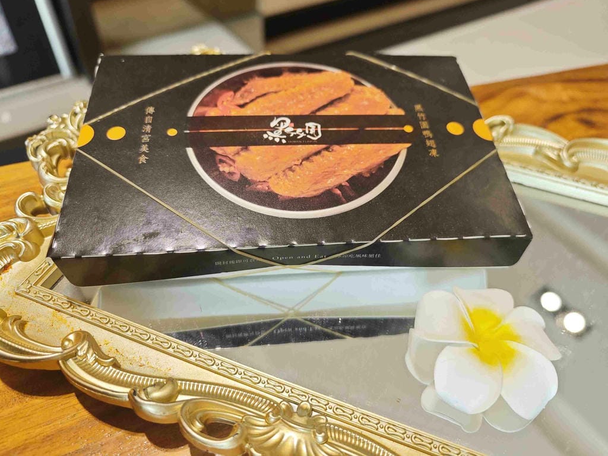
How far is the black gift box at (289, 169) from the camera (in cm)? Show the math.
Opposite edges: (47, 252), (531, 227)
Real size ~ 27.7 cm
Size in pixels = sqrt((531 - 47)**2 + (252 - 227)**2) = 485 px
Focal length ~ 470 px
Distance = focal length * real size / size in pixels = 470 * 27.7 / 485 = 26.8 cm
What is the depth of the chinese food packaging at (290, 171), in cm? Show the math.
Opposite edges: (52, 236), (530, 230)
Real size ~ 27.3 cm
Size in pixels = sqrt((530 - 52)**2 + (236 - 230)**2) = 478 px
Distance = focal length * real size / size in pixels = 470 * 27.3 / 478 = 26.8 cm
